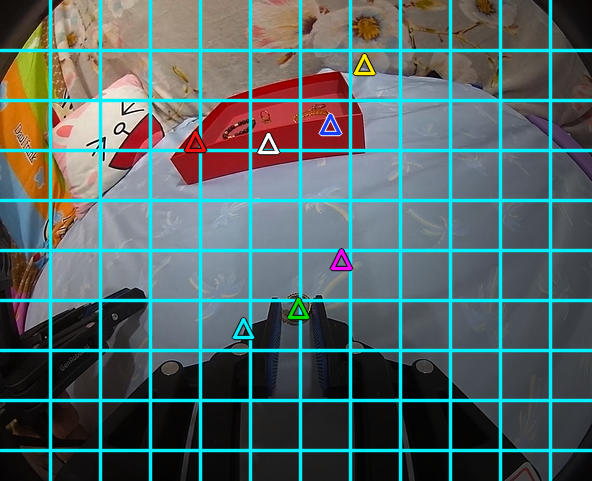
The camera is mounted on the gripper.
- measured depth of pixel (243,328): 13.3 centimetres
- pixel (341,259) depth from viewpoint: 15.0 centimetres
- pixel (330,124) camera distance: 21.0 centimetres
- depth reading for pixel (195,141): 30.3 centimetres
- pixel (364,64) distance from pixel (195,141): 41.3 centimetres
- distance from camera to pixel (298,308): 13.3 centimetres
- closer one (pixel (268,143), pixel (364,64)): pixel (268,143)
